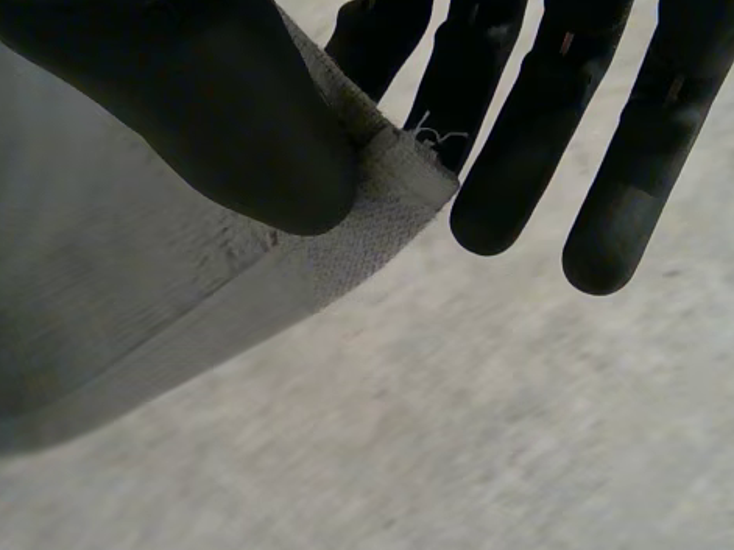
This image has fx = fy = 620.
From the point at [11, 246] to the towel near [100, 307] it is 87mm.
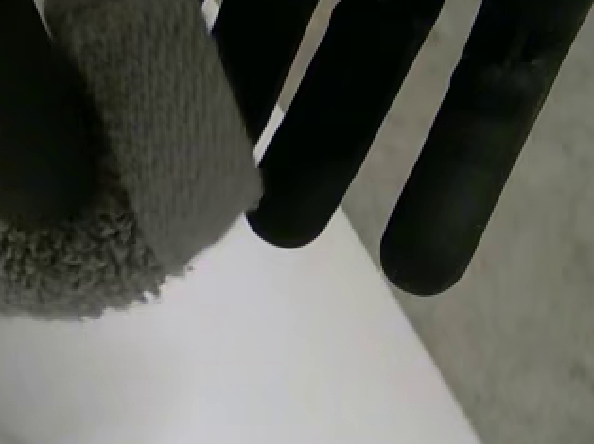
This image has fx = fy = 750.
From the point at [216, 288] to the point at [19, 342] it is 162mm.
